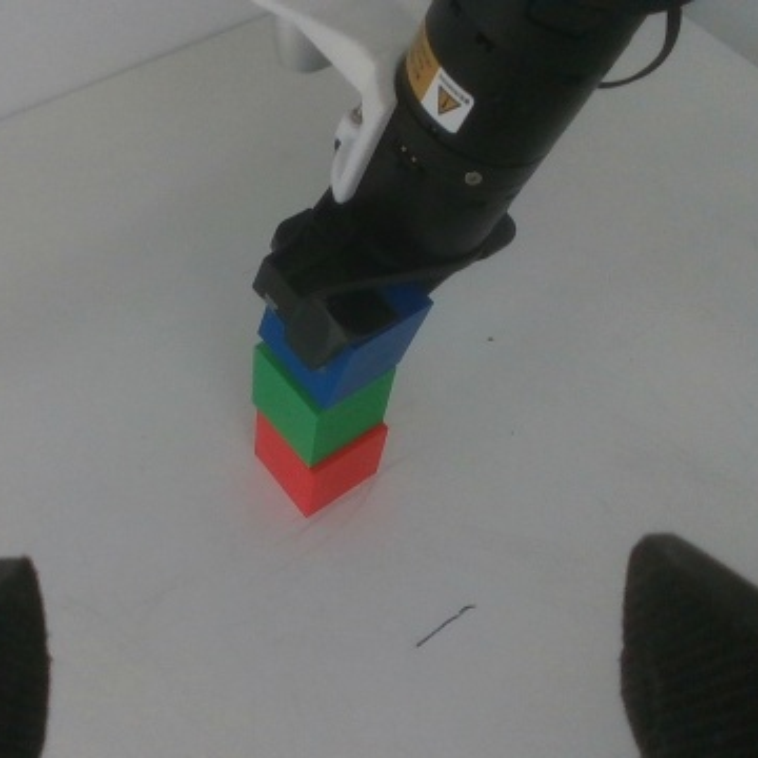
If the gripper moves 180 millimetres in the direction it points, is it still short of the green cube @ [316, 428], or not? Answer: yes
